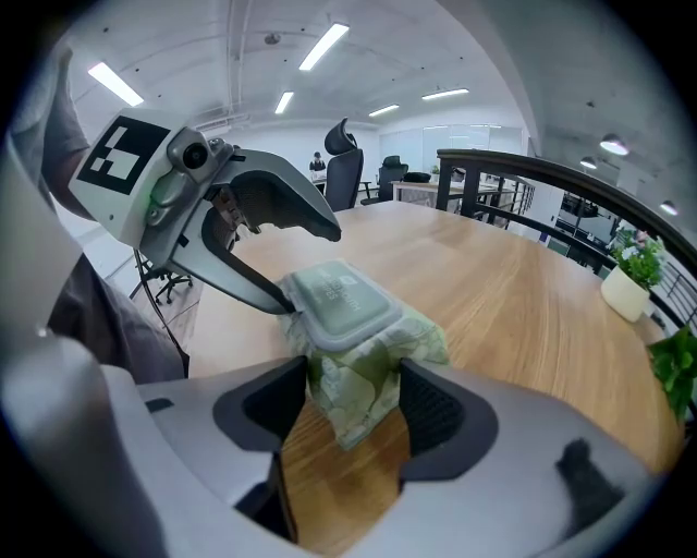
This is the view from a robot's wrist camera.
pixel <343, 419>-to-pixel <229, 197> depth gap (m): 0.03
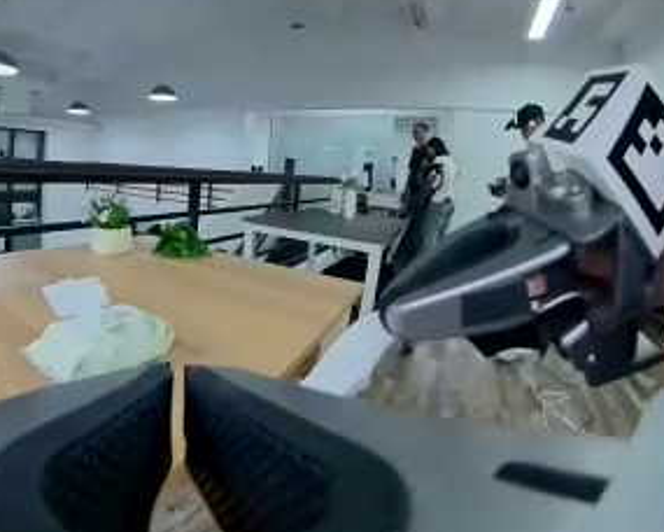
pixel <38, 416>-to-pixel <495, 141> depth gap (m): 5.15
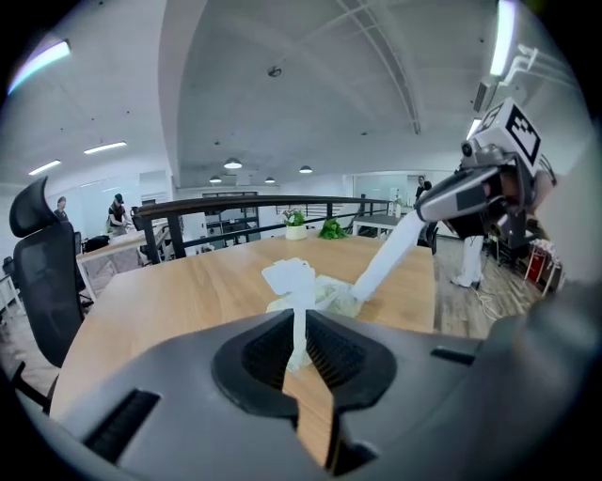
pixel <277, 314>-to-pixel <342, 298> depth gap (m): 0.11
